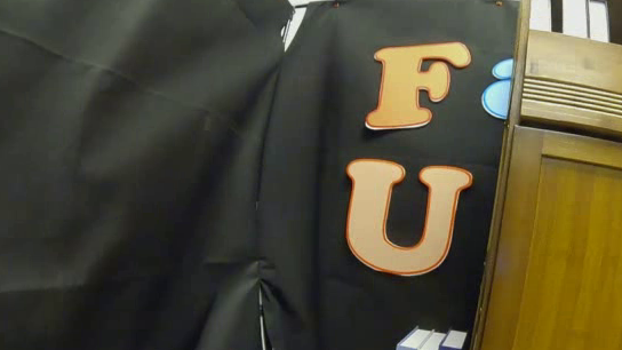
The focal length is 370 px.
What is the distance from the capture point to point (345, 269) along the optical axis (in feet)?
3.126

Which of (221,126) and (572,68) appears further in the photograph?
(221,126)

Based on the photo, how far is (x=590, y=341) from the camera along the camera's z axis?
0.249m

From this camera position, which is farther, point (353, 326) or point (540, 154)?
point (353, 326)

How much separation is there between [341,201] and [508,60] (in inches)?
25.43

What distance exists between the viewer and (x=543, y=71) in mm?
341

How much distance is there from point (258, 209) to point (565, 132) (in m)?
0.808

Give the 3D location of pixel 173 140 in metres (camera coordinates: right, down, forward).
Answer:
(-0.293, -0.090, 0.729)

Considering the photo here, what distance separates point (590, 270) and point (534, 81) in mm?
245

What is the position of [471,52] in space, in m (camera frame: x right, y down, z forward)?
(0.420, -0.417, 0.926)

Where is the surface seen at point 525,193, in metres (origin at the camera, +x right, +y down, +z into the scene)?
(0.211, 0.017, 0.317)

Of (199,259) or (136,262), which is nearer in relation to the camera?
(136,262)

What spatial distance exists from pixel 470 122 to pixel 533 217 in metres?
0.620

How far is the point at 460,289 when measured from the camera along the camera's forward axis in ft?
2.593

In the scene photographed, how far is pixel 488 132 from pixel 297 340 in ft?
2.760

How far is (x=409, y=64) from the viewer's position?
0.993 meters

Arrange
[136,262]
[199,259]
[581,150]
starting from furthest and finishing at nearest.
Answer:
[199,259]
[136,262]
[581,150]

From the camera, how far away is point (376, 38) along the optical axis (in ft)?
3.540

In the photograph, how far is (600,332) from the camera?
246 millimetres

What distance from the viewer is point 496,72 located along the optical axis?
2.864ft

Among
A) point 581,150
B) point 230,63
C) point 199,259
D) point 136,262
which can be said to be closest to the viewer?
point 581,150

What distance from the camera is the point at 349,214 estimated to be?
38.08 inches

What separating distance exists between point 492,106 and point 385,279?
58.4 cm
